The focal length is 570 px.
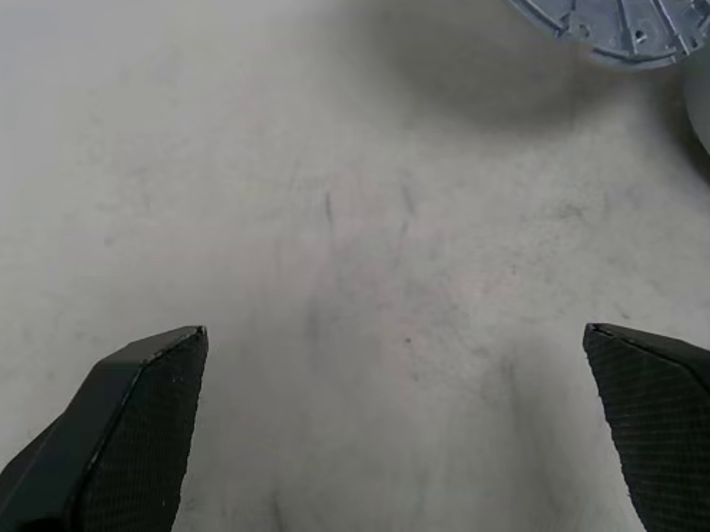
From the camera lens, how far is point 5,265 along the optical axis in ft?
0.474

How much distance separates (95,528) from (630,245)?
0.429ft

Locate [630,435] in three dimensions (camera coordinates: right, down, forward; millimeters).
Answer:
(43, 27, 89)

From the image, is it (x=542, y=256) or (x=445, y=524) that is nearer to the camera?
(x=445, y=524)

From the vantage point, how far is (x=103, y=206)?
154mm

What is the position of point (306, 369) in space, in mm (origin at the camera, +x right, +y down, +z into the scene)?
(-11, 24, 127)

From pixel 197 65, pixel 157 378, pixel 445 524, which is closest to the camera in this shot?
pixel 157 378

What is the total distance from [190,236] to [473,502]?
0.094 m

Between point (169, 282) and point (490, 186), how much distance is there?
0.285 feet

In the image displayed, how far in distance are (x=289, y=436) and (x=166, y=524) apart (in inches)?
1.67

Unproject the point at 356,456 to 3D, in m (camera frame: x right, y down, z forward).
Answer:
(0.000, 0.040, 0.116)

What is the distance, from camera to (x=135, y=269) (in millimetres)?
143

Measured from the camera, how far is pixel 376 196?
15.1cm

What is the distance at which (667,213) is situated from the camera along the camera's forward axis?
145mm

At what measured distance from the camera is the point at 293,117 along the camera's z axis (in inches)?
6.54

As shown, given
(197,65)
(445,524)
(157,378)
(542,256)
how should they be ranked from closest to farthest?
1. (157,378)
2. (445,524)
3. (542,256)
4. (197,65)

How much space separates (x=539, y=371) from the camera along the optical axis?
0.123m

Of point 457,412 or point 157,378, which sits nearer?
point 157,378

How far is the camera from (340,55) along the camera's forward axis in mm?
179

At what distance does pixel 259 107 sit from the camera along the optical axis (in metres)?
0.168

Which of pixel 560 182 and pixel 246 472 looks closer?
pixel 246 472

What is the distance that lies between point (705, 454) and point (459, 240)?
8.1cm

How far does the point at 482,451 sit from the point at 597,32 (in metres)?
0.087
